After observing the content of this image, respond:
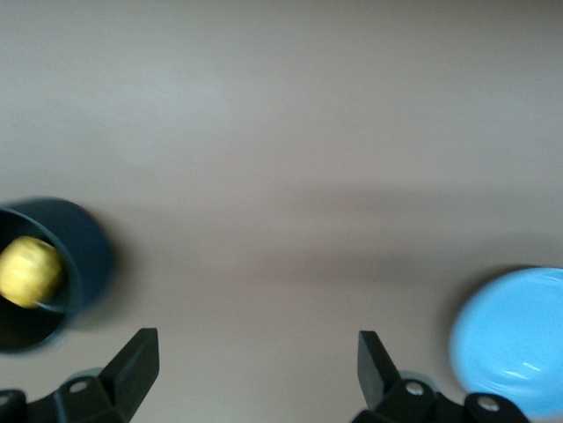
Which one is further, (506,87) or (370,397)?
(506,87)

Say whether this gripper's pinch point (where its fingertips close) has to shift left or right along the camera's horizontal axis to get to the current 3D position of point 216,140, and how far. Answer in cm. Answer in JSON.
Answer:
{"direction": "left", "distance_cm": 6.7}

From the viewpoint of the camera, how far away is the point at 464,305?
425mm

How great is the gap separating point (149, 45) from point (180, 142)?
4.39 inches

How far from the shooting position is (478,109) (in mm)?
380

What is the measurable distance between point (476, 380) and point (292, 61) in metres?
0.451

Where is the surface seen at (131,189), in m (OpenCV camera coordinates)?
(-0.186, -0.028, 0.415)

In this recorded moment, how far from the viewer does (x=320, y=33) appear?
1.220 feet

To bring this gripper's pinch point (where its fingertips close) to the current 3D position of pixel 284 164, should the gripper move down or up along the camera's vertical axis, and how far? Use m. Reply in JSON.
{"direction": "up", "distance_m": 0.117}

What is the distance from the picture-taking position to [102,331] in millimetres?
454

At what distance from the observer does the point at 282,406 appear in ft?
1.522

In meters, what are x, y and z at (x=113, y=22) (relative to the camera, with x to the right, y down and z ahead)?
(-0.192, -0.213, 0.378)

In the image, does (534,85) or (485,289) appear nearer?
(534,85)

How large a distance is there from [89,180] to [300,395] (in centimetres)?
39.1

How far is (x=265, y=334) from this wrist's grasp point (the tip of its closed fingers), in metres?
0.298

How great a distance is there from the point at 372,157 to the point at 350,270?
14.1cm

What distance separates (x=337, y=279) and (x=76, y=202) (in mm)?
340

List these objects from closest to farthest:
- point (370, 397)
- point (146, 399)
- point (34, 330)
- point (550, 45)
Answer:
1. point (370, 397)
2. point (550, 45)
3. point (34, 330)
4. point (146, 399)

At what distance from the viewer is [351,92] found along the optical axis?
0.382m

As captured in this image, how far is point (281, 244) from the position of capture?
42.0 cm

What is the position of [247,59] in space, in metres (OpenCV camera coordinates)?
(-0.040, -0.172, 0.380)

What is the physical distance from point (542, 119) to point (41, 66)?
575mm

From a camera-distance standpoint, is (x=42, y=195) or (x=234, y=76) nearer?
(x=234, y=76)

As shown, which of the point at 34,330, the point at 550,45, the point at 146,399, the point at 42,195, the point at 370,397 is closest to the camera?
the point at 370,397

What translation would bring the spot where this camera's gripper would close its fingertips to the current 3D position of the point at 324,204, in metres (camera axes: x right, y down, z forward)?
(0.059, -0.069, 0.245)

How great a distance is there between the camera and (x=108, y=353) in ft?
1.508

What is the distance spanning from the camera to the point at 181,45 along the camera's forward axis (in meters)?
0.380
